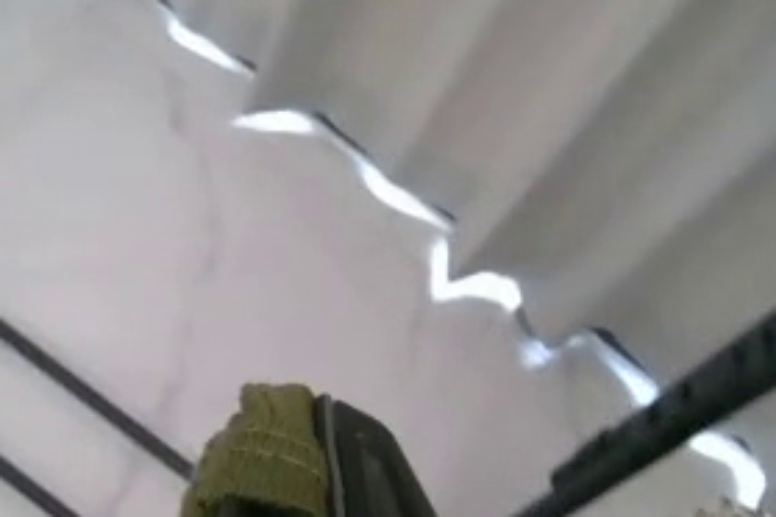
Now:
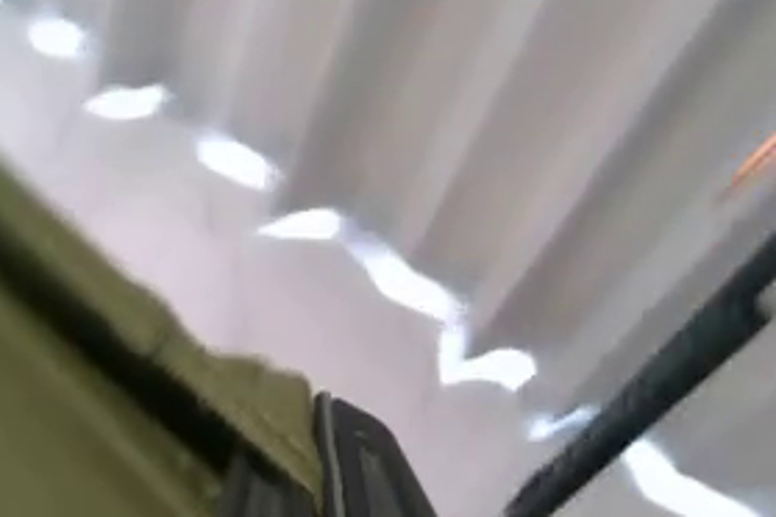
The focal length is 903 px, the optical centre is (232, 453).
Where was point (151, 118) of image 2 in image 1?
out of view
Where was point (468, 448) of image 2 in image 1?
[460, 378]
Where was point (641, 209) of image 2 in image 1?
[669, 115]
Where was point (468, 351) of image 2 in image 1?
[457, 272]
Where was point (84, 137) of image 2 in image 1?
[27, 12]
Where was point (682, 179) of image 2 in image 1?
[722, 81]
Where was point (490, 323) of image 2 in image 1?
[487, 240]
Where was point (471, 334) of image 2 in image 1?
[460, 256]
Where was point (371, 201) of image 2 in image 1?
[356, 97]
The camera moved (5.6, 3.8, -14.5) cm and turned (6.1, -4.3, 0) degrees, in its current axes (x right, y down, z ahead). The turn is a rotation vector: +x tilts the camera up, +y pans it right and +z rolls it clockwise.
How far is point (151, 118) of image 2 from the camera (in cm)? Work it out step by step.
Match in image 1: out of view, so can't triangulate
Estimated depth ≈ 168.1 cm
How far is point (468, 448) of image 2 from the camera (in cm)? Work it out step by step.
Match in image 1: (460, 378)
Lens distortion: small
With the camera's turn undone = (460, 378) rotated by (-6.1, 4.3, 0) degrees = (533, 474)
Parallax in x = 533 − 468 = 65 px
Pixels from centre = 533 − 232 = 301 px
Depth = (focal length × move right − pixels from centre × move ahead) ÷ parallax = (903 × 5.6 − 301 × (-14.5)) ÷ 65 = (5056.8 − (-4364.5)) ÷ 65 = 9421.3 ÷ 65 = 144.9 cm
